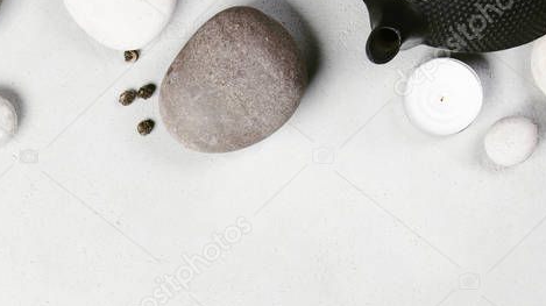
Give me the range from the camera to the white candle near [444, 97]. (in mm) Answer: Looks like 670mm.
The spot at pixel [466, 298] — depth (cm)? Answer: It's 69.3cm away.
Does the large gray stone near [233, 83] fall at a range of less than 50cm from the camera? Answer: No
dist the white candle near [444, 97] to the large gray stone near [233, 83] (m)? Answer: About 0.108m, straight-line.
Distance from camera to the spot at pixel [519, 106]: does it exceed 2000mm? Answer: No
